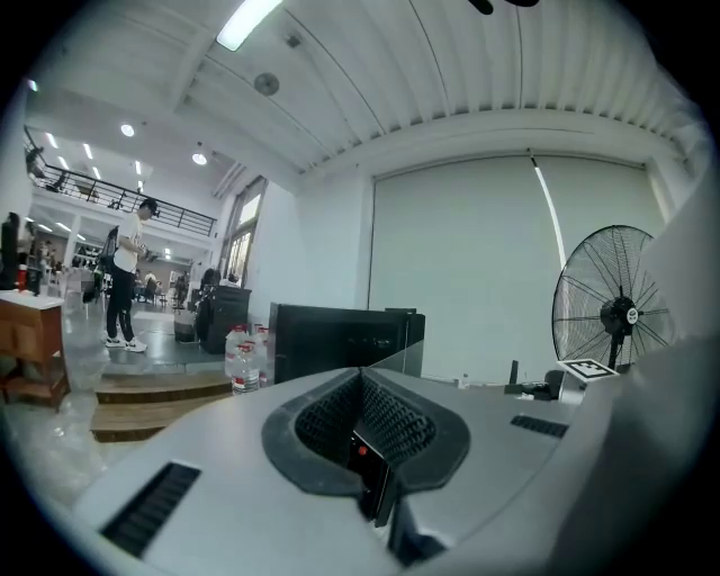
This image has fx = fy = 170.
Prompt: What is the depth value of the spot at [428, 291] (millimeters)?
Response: Roughly 1609 mm.

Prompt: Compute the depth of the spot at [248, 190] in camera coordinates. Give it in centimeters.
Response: Depth: 540.2 cm.

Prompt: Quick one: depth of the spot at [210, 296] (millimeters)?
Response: It's roughly 1834 mm from the lens.

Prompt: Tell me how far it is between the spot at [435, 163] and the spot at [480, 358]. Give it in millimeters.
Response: My estimate is 2140 mm.

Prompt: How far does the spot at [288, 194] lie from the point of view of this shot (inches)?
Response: Around 109.9 in.

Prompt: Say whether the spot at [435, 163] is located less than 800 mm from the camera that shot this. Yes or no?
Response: No

